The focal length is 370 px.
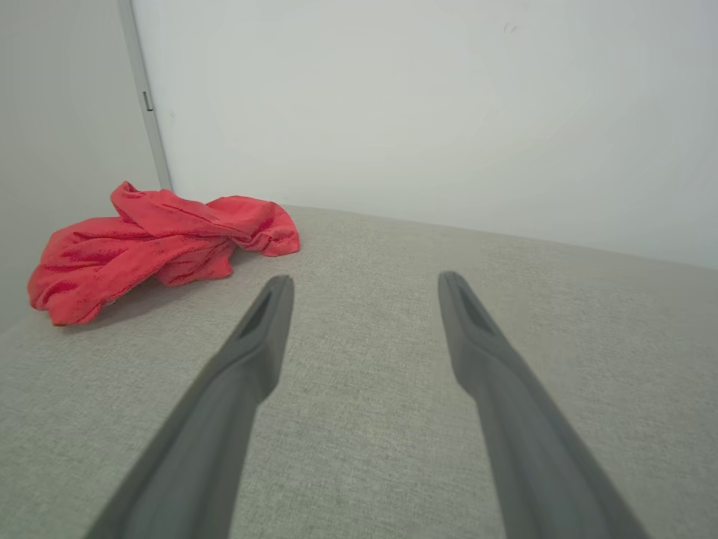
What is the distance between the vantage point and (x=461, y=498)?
0.191 meters

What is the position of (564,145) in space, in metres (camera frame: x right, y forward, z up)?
(0.332, 0.561, 0.201)

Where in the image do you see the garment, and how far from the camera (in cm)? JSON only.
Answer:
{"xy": [152, 243], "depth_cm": 30.9}

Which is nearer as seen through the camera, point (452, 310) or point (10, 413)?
point (452, 310)

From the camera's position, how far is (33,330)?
30.6 centimetres

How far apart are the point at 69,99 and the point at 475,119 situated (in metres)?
0.656

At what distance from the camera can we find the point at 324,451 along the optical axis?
0.214m

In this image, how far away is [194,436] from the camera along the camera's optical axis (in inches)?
2.48

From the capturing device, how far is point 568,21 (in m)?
0.484

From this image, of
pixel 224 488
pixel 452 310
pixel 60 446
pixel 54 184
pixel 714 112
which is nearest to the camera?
pixel 224 488

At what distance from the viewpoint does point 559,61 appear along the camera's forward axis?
51.1 centimetres

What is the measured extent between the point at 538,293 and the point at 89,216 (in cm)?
73.4

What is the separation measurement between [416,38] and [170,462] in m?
0.643

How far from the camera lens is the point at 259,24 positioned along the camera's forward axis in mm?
611

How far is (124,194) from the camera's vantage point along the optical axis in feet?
1.099

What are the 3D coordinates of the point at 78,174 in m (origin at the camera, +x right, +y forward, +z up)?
(-0.474, 0.627, 0.162)

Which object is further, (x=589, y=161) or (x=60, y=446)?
(x=589, y=161)

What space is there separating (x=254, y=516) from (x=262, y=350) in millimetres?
157
